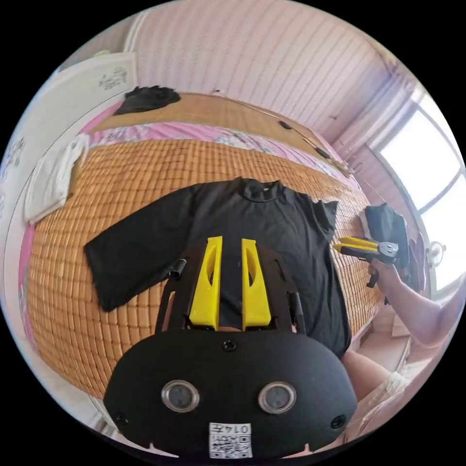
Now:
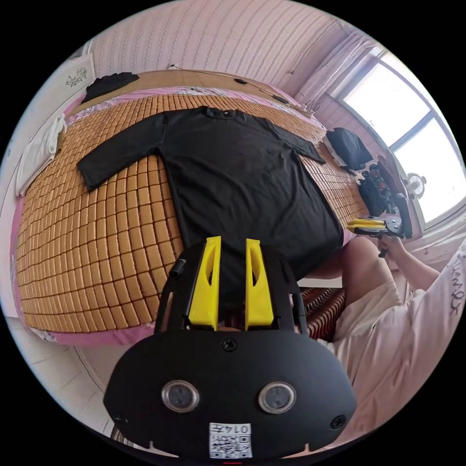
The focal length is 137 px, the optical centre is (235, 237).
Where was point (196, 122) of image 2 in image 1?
[233, 214]
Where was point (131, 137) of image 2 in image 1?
[152, 227]
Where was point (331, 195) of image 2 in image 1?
[353, 302]
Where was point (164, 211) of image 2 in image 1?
hidden
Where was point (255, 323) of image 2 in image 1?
on the gripper
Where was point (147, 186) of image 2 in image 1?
hidden
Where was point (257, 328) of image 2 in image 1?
on the gripper
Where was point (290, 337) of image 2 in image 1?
on the gripper
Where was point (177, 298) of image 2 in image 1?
on the gripper
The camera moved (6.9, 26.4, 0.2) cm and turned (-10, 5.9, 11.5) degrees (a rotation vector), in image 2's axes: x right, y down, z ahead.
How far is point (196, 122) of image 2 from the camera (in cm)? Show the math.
Match in image 1: (233, 214)
Lens distortion: too large to triangulate
Depth ~ 35.6 cm
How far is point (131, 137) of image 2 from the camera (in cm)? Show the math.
Match in image 1: (152, 227)
Lens distortion: too large to triangulate
Depth ~ 26.5 cm
